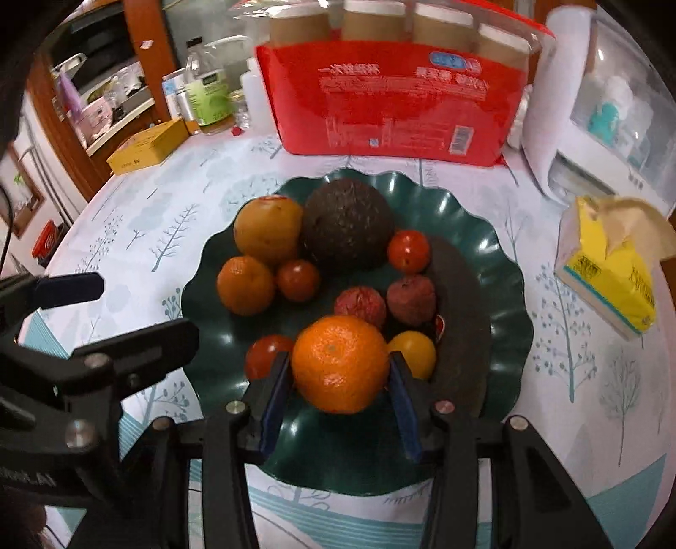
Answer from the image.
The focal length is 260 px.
In actual dimensions, is the small mandarin at <245, 285> or the avocado at <346, 224> shorter in length?
Answer: the small mandarin
Which way, left or right, should the dark green scalloped plate at <505, 291> be dragged across the image to reach the avocado at <346, 224>?
Answer: left
Can you tell me if the yellow-orange fruit at <266, 230> is right or left of the dark green scalloped plate at <505, 291> in this shot?
Answer: left
Horizontally in the image, is the bright mandarin at <340, 363> on the left or the right of the dark green scalloped plate at <505, 291>?
Answer: left
Does the dark green scalloped plate at <505, 291> appear to the left or to the right of the small mandarin at <245, 285> in the frame?
Answer: right
